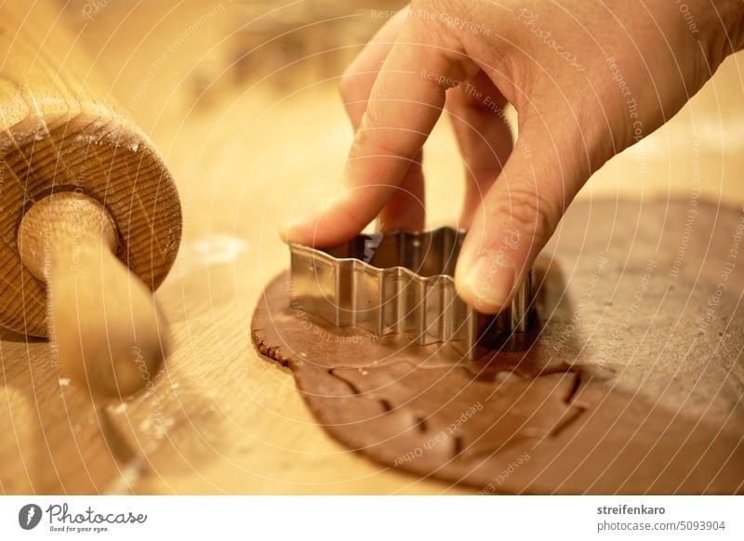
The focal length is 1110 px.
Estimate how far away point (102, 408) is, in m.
0.28
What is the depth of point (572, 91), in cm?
27.9
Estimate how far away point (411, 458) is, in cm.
26.5
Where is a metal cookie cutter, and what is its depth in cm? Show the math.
Pixel: (403, 290)
Edge pixels: (291, 264), (531, 320)
Apparent size = sqrt((531 - 291)**2 + (320 - 264)**2) = 246 px
Physical size ~ 6.8 cm
Depth = focal length * physical size / apparent size = 1110 * 6.8 / 246 = 30.7 cm
